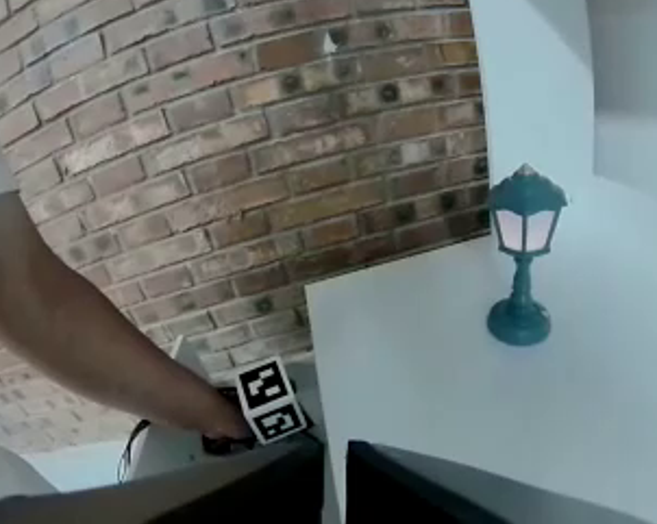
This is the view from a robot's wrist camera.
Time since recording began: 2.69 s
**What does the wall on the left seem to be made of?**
Brick

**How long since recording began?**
2.69 s

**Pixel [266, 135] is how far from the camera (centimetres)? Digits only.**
57.8

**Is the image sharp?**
No, it looks somewhat soft and low in resolution.

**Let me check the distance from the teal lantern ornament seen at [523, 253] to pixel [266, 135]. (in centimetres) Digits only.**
47.0

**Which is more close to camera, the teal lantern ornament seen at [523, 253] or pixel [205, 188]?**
teal lantern ornament seen at [523, 253]

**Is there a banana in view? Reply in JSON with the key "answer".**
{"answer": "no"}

